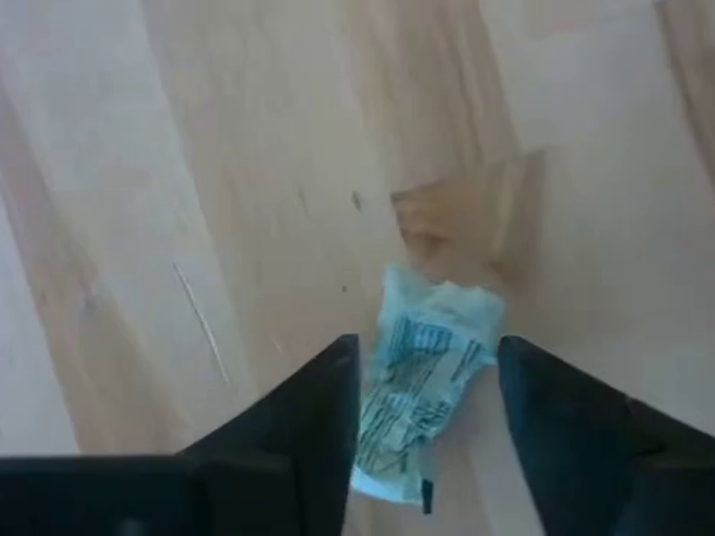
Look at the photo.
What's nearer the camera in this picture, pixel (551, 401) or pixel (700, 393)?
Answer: Pixel (551, 401).
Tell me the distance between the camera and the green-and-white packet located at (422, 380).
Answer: 103 mm.
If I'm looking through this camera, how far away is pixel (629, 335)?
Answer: 114 mm.
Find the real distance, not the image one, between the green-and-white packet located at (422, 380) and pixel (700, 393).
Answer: 73 mm.
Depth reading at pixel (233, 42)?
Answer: 119 mm.
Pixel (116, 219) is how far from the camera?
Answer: 120 mm.
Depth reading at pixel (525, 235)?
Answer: 115 mm.
